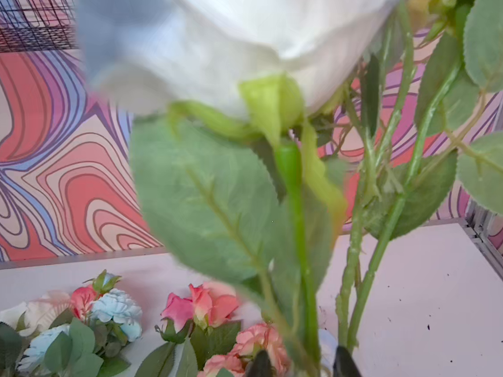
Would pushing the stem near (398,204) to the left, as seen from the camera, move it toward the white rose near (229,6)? yes
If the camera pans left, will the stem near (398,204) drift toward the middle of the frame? no
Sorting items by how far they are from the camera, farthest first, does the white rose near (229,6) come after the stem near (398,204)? yes
